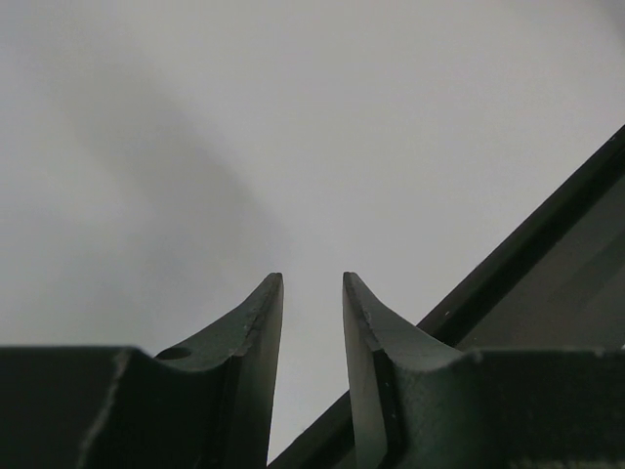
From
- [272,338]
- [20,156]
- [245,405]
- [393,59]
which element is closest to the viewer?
[245,405]

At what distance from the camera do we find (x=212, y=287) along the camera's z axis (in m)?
0.256

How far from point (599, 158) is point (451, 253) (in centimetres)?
16.4

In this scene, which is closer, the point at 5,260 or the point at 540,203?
the point at 5,260

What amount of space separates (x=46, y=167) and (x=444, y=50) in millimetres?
283

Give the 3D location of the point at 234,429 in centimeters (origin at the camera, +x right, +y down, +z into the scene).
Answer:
(-1.4, 3.2, 6.3)

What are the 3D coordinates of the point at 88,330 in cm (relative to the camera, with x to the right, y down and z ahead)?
(-14.4, 5.9, 24.0)

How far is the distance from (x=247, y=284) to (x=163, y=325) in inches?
2.38

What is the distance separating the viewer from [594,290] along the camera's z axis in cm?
32.8

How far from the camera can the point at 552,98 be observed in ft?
1.015

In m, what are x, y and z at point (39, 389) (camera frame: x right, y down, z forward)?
(-0.024, 0.013, 0.032)

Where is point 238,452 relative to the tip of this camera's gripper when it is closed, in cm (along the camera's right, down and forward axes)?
(-1.3, 2.4, -7.6)

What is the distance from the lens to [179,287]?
25.1cm

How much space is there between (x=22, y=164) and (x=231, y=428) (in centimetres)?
24.1

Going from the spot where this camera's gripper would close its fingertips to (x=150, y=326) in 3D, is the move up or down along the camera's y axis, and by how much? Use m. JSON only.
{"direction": "down", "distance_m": 0.041}

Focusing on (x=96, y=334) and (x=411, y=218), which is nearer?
(x=96, y=334)

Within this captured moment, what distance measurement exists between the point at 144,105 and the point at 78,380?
243 mm

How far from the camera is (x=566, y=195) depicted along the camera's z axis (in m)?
0.322

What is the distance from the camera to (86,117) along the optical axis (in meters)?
0.231

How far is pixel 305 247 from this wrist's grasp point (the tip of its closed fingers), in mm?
121

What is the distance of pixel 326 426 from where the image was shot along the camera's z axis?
28.4 centimetres

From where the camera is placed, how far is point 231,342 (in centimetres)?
8.2

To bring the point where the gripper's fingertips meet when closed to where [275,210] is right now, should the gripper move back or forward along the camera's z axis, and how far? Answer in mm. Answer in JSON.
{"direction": "forward", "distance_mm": 113}

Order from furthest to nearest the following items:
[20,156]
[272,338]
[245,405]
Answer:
[20,156] > [272,338] > [245,405]

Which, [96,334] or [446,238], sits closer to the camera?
[96,334]

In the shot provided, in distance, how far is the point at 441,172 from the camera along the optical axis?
0.953 ft

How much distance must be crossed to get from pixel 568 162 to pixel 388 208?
0.168 m
